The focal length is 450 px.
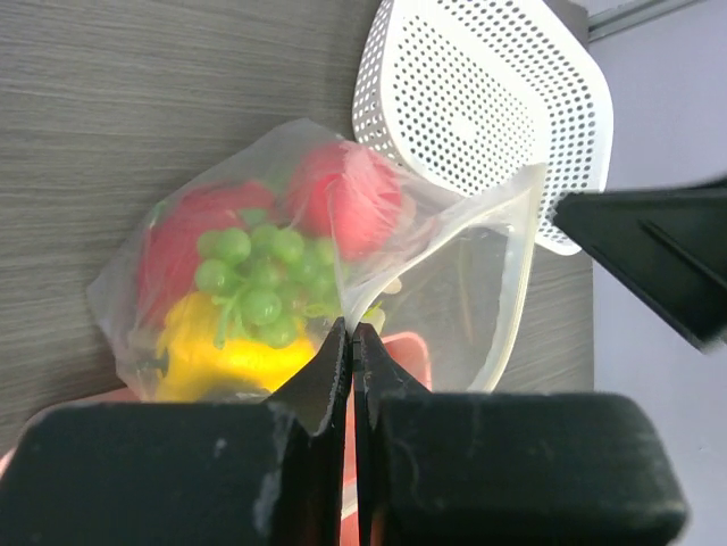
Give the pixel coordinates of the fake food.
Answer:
(257,290)

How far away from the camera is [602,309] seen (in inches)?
29.57

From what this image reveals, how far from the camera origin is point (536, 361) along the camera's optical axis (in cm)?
63.3

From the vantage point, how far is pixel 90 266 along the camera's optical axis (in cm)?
31.4

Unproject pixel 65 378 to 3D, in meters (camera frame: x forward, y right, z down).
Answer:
(0.308, -0.209, 0.072)

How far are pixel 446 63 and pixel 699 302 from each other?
16.29 inches

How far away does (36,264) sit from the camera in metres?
0.297

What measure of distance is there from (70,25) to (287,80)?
163 millimetres

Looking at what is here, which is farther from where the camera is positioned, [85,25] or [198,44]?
[198,44]

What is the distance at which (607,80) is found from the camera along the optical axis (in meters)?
0.719

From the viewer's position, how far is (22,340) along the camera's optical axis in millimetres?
293

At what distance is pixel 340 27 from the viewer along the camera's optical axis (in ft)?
1.397

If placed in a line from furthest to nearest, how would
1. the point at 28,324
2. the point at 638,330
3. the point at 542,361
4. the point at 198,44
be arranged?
the point at 638,330 → the point at 542,361 → the point at 198,44 → the point at 28,324

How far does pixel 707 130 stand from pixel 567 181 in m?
0.234

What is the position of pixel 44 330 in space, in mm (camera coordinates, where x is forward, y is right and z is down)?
(300, -218, 37)

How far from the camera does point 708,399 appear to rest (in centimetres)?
65.4

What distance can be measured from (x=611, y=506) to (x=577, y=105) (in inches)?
25.42

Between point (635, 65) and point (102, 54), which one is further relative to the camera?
point (635, 65)
